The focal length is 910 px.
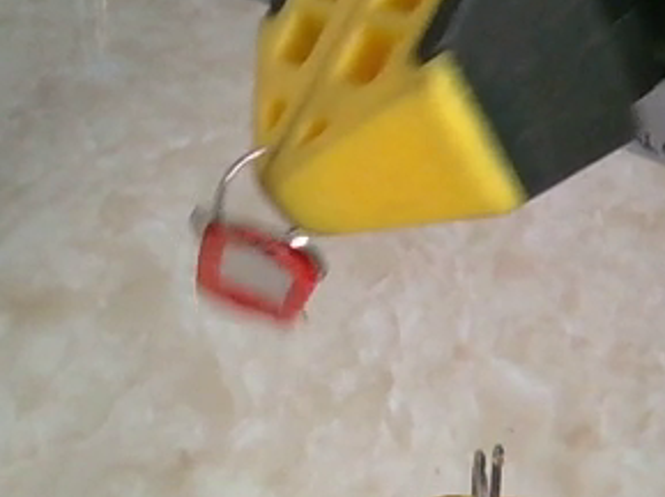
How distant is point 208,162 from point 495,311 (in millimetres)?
218

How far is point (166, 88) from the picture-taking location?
67.3 cm

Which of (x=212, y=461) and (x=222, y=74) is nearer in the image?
(x=212, y=461)

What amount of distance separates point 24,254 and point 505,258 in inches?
11.58

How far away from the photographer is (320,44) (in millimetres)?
157

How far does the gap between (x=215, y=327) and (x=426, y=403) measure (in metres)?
0.129

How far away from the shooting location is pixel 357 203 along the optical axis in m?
0.154

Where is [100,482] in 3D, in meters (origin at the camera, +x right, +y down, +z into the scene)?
(-0.111, 0.114, 0.469)

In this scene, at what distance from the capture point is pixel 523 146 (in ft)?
0.495

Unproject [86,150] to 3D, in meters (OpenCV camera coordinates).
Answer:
(-0.158, -0.064, 0.622)

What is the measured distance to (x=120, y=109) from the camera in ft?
2.139

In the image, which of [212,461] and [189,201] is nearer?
[212,461]

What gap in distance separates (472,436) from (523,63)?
0.387m

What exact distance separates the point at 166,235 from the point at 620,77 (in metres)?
0.448

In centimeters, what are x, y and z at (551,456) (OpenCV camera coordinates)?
(12.2, 11.7, 49.9)

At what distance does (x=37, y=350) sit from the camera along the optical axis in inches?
20.31

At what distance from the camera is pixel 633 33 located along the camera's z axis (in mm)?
164

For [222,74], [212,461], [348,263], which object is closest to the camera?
[212,461]

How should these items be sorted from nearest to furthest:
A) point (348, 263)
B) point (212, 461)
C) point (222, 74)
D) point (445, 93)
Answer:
point (445, 93) < point (212, 461) < point (348, 263) < point (222, 74)

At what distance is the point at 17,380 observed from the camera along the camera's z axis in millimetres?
503

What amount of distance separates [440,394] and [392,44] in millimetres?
394

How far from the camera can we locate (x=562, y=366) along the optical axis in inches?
21.32
